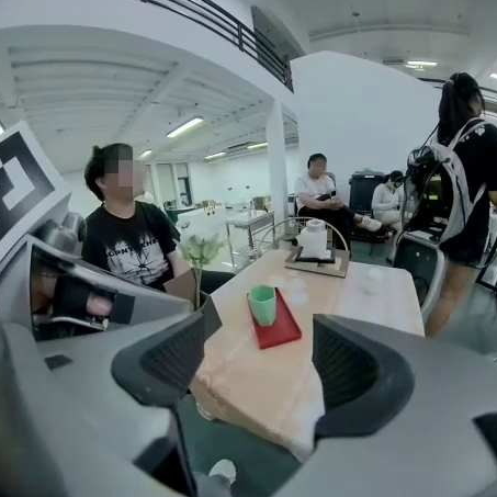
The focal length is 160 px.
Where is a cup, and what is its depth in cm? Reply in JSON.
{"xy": [262, 304], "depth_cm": 34.7}
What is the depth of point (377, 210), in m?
1.866
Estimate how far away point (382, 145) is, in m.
2.259
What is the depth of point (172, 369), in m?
0.066
